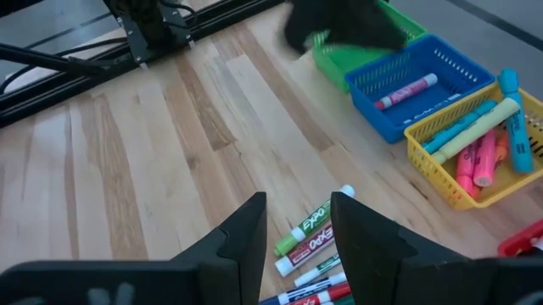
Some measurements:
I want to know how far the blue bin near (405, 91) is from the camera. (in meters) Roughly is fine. About 0.40 m.
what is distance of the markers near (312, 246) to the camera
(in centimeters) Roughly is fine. Roughly 31 cm from the viewpoint.
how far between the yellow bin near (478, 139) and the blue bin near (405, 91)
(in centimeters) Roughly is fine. About 12 cm apart.
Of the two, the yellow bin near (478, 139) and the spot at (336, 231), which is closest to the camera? Looks like the spot at (336, 231).
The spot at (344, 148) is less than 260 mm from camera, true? no
